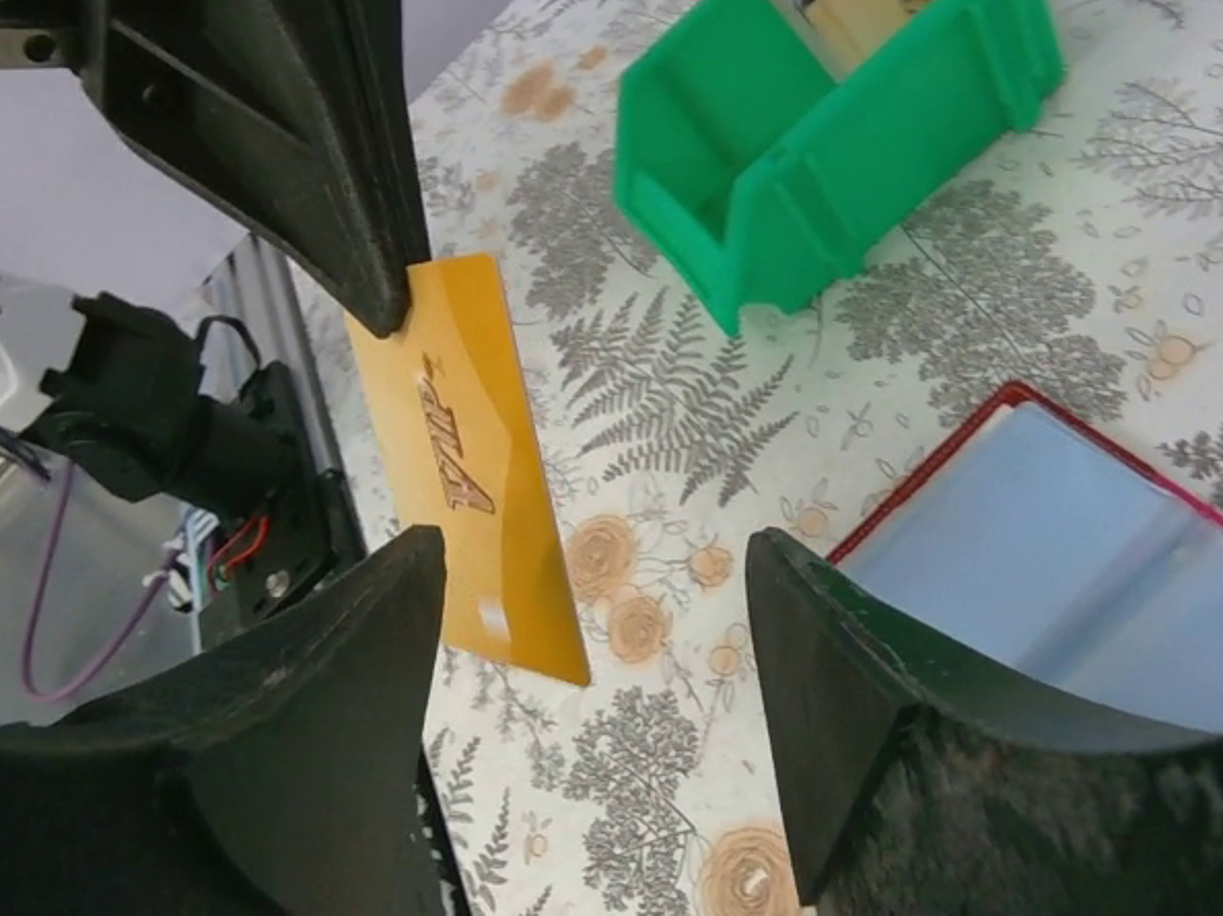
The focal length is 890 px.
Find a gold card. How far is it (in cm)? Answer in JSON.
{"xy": [441, 379], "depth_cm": 17.2}
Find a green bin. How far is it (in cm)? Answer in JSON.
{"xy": [775, 159], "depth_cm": 32.4}
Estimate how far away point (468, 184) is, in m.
0.598
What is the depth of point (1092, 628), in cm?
25.7
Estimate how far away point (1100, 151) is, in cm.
33.8
